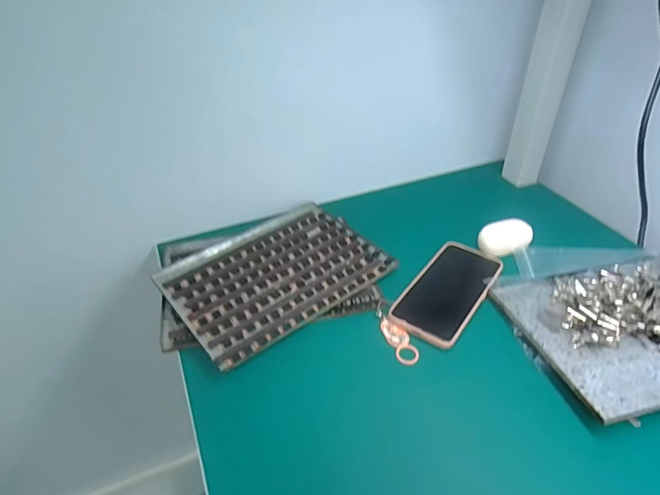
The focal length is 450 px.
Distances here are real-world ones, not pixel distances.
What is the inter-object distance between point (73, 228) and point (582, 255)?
0.713 m

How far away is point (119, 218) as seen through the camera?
29.27 inches

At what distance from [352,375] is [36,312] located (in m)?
0.526

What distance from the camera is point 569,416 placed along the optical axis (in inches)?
15.85

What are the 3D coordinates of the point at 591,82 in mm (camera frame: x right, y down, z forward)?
(418, -264, 715)

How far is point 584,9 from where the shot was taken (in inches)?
22.52

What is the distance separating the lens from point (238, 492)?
36.7 centimetres

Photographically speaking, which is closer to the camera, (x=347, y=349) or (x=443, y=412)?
(x=443, y=412)

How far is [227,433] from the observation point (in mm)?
397

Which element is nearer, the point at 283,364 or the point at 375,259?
the point at 283,364

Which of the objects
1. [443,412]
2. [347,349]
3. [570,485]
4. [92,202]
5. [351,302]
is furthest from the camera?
[92,202]

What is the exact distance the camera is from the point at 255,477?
1.249ft

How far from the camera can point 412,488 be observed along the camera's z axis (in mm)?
384

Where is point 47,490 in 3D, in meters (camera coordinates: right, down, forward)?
(-0.543, 0.467, 0.859)

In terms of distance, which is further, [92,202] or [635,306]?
[92,202]

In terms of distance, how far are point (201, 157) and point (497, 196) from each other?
0.539 meters

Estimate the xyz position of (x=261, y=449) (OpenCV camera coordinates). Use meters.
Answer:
(-0.061, 0.180, 0.398)

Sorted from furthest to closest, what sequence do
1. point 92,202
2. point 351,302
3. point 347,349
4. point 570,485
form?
1. point 92,202
2. point 351,302
3. point 347,349
4. point 570,485

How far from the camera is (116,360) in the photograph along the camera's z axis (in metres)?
0.874

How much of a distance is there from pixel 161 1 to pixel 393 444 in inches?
21.95

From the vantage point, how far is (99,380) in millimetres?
858

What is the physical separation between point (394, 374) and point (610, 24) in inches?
24.21

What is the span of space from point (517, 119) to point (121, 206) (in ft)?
2.120
